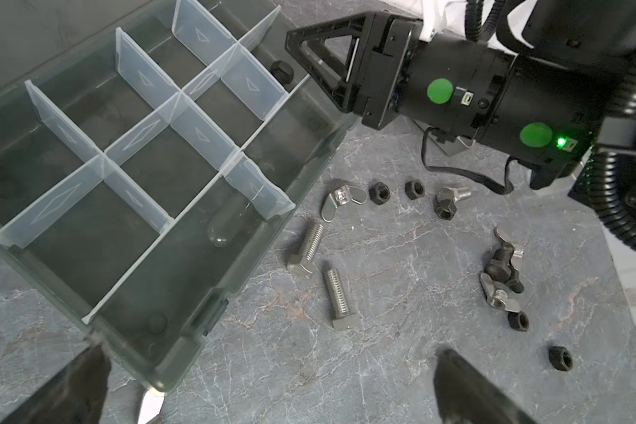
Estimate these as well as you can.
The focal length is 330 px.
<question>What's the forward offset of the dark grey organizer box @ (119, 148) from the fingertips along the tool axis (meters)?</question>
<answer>Approximately 0.157 m.</answer>
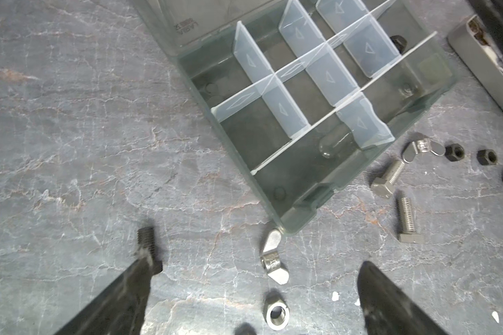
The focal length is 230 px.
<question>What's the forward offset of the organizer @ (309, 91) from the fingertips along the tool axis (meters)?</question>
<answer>Approximately 0.230 m.</answer>
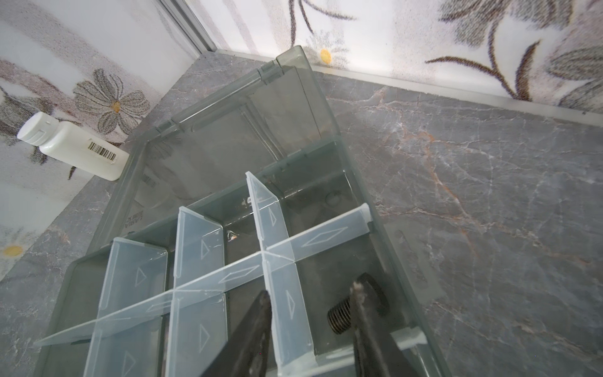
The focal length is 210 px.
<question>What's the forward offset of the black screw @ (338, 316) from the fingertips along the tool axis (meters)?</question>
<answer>Approximately 0.027 m.</answer>
